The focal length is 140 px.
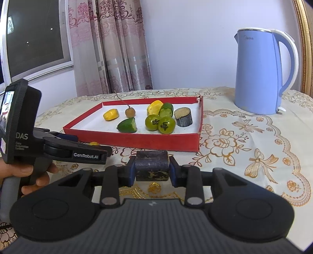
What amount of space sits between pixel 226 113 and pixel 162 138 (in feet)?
0.701

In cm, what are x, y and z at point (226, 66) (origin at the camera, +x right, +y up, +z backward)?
(53.3, 40.9, -88.6)

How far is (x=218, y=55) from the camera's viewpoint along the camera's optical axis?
0.885 metres

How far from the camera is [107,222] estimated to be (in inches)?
1.69

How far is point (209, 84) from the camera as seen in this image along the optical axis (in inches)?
41.11

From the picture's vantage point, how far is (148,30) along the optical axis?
1.156 m

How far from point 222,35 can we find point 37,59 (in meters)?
1.348

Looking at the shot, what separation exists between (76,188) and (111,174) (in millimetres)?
24

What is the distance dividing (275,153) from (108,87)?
1.018 meters

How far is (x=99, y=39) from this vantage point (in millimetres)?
846

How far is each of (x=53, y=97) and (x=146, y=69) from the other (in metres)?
0.846

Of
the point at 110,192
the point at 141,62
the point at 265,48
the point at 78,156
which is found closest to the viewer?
the point at 110,192

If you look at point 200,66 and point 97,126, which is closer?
point 97,126

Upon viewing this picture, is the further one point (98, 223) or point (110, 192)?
point (110, 192)

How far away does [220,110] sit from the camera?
1.170 ft

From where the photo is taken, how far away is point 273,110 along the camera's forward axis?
29.3cm

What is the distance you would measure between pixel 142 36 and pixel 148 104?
1.053m

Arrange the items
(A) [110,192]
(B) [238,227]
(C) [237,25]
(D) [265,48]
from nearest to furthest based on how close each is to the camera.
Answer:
1. (B) [238,227]
2. (A) [110,192]
3. (D) [265,48]
4. (C) [237,25]

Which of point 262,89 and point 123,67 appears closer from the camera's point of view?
point 262,89

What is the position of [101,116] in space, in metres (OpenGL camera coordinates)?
(-0.156, 0.022, -0.430)

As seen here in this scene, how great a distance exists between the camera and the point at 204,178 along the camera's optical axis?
0.280 feet

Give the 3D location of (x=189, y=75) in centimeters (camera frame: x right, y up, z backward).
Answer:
(30.7, 38.8, -111.7)

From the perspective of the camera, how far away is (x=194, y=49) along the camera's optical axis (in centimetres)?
98.3
